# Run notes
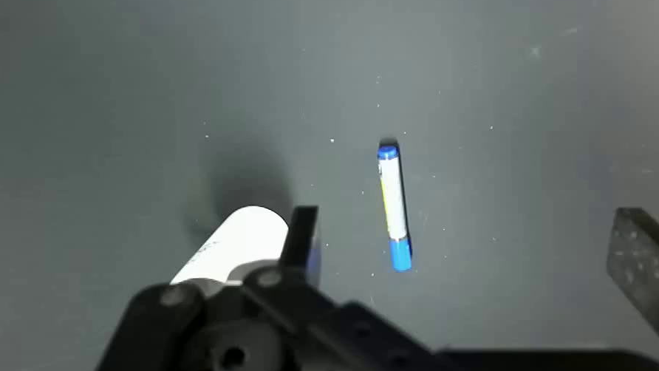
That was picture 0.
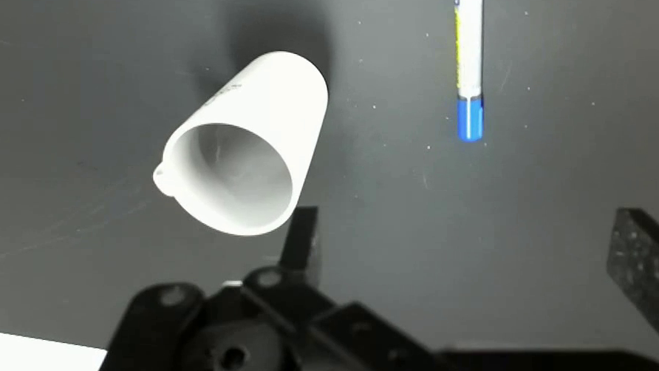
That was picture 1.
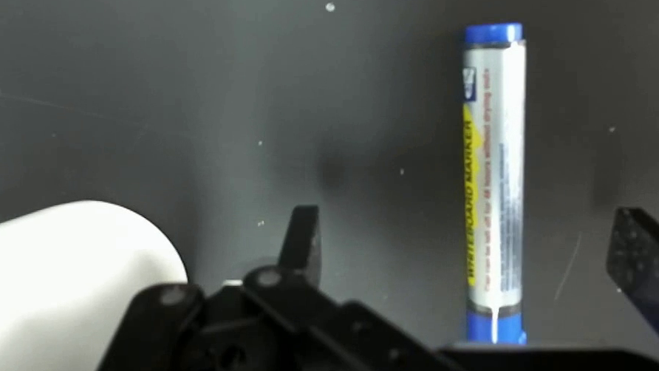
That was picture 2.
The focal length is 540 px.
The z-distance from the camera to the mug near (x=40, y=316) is 135 millimeters.
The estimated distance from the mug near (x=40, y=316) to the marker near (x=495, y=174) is 127 millimeters.
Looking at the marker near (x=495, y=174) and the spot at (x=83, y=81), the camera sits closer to the marker near (x=495, y=174).
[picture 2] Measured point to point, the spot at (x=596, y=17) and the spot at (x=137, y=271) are 166 millimeters apart.
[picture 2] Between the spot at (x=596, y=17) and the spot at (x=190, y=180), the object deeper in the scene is the spot at (x=190, y=180).
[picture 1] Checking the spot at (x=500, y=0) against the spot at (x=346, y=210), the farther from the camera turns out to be the spot at (x=346, y=210).
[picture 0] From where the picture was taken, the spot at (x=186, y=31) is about 483 millimeters away.
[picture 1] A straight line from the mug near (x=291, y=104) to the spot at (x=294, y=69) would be 54 millimeters long.
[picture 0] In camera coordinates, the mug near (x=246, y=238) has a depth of 491 millimeters.
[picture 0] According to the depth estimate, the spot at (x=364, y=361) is 85 millimeters from the camera.
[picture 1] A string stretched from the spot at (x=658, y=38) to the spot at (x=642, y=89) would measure 39 millimeters.
